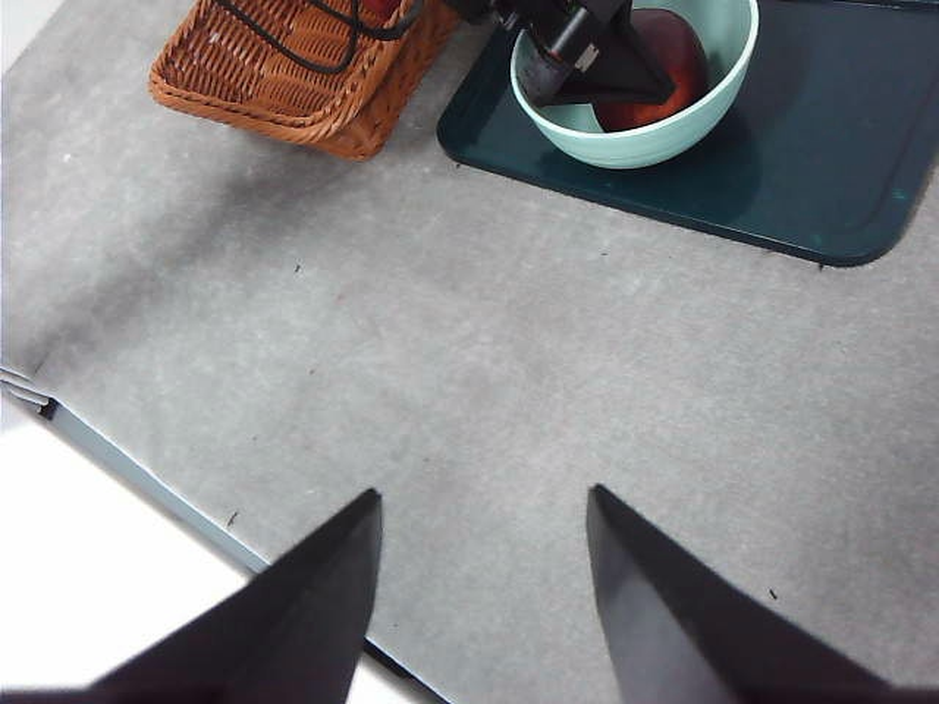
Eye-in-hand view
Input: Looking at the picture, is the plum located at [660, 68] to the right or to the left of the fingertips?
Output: Right.
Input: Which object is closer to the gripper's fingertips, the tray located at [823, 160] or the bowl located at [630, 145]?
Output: The bowl.
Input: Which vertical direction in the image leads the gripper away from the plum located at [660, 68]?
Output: Down.
